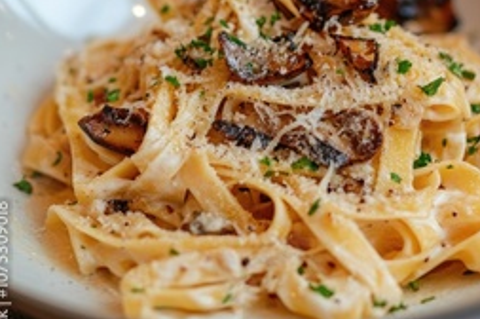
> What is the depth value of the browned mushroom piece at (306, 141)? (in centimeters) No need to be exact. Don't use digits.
Sixty-six centimetres
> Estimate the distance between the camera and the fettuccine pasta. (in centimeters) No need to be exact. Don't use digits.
Sixty-six centimetres
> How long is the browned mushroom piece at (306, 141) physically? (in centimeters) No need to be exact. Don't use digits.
Five centimetres
